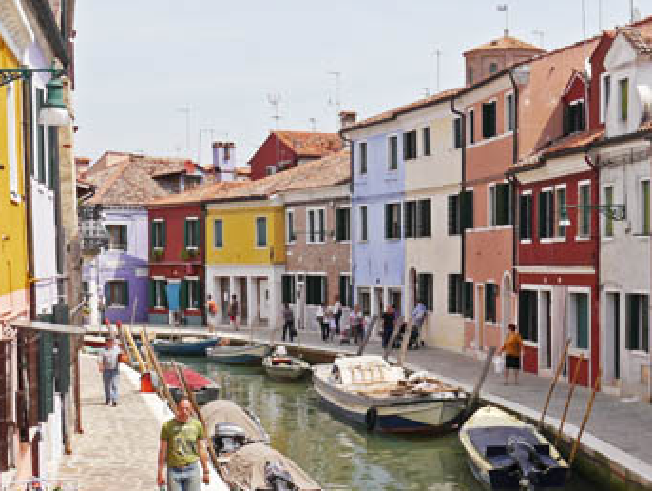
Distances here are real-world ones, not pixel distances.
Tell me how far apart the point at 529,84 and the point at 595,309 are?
8.00 m

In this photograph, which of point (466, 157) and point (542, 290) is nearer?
point (542, 290)

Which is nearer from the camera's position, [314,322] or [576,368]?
[576,368]

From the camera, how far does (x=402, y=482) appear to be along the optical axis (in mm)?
24316

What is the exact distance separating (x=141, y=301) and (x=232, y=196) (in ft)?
31.5

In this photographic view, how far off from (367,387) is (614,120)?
8441 mm

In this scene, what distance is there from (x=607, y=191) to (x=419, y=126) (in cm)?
1616

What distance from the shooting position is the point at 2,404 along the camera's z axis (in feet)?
47.0

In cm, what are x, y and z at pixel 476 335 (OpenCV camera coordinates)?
(458, 274, 4108)

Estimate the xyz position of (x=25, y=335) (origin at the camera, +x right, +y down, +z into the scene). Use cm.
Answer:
(-342, 105, 1583)

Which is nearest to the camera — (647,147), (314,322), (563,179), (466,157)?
(647,147)

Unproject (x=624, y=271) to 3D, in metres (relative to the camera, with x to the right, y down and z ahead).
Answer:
(6.47, 0.54, 29.04)

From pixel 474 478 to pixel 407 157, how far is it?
961 inches

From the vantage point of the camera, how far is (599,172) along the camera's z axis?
101 feet

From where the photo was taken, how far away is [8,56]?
631 inches

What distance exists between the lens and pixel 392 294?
48807 millimetres

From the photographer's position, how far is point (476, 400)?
97.3ft

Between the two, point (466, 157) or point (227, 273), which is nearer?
point (466, 157)

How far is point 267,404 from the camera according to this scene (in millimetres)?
37064

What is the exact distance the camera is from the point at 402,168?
156 feet

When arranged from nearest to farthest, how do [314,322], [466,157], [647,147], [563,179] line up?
[647,147] < [563,179] < [466,157] < [314,322]

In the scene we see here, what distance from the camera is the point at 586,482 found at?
22.2 metres

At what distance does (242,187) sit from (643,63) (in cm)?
3608
